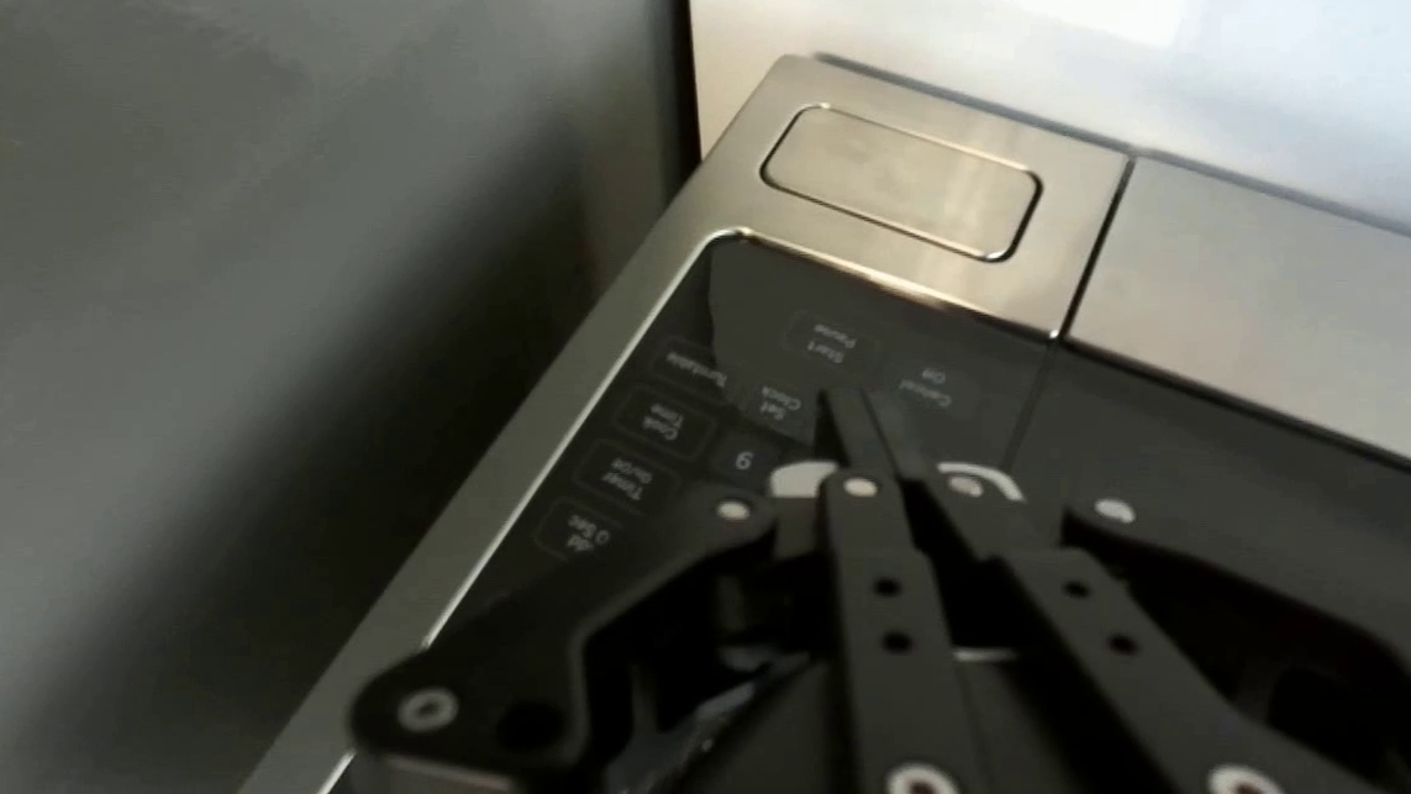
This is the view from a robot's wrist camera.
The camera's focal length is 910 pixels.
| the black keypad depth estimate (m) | 0.207 |
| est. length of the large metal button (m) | 0.064 |
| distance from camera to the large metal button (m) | 0.224 |
